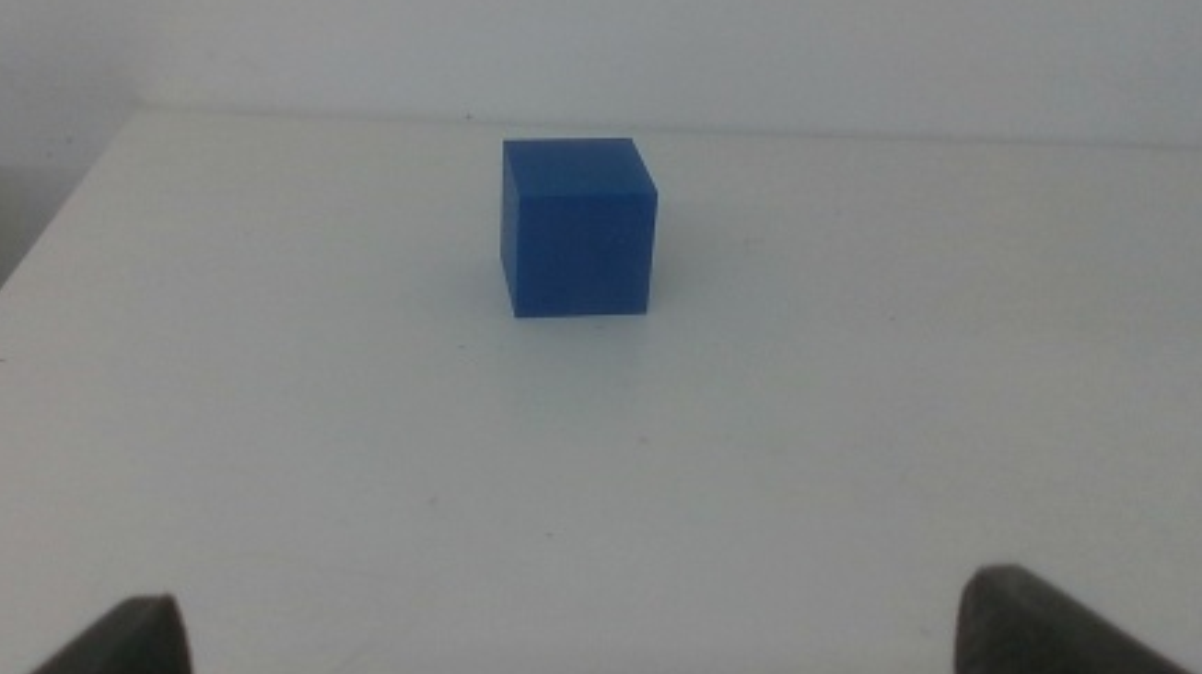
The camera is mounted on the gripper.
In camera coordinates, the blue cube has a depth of 44.5 cm.
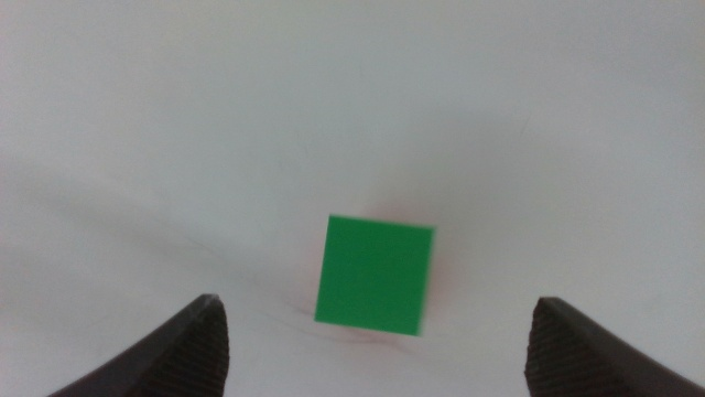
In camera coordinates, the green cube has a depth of 23.3 cm.
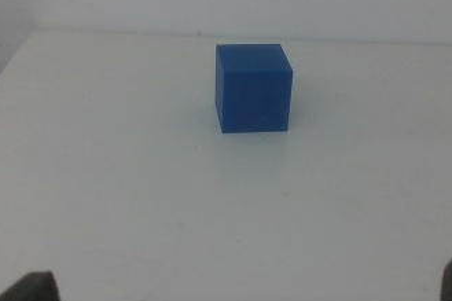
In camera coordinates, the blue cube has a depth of 44.7 cm.
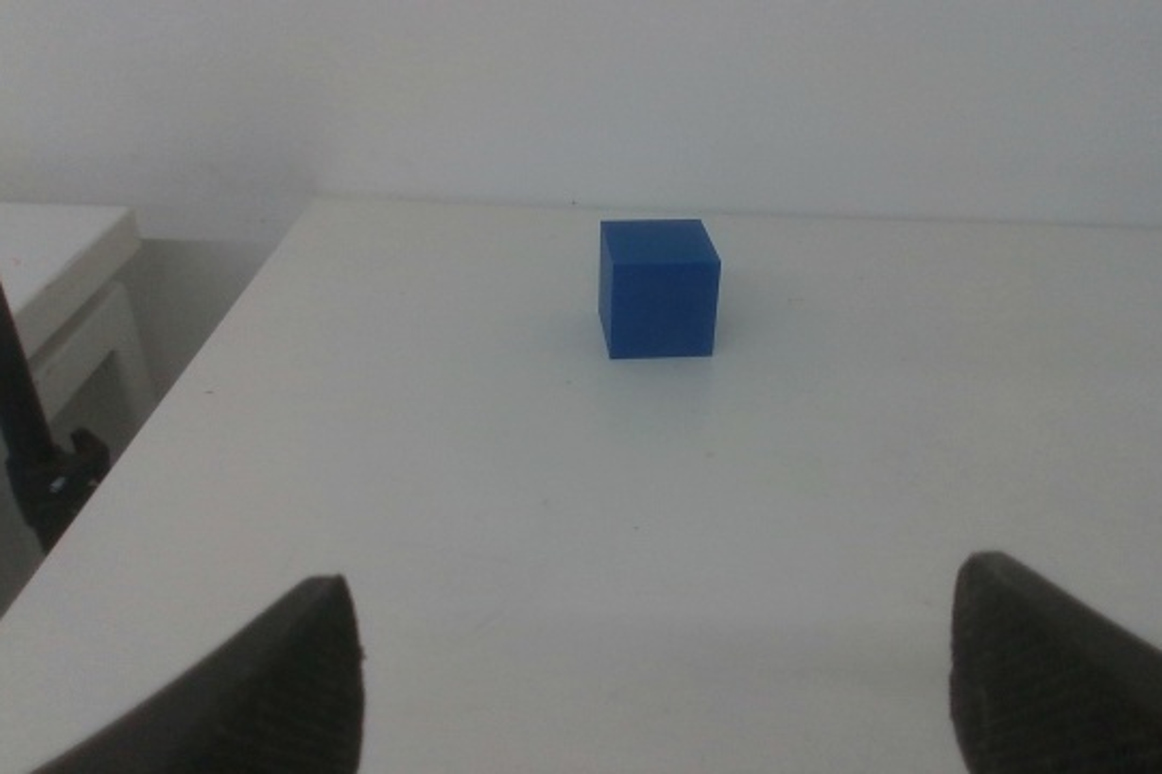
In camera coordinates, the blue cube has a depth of 44.5 cm.
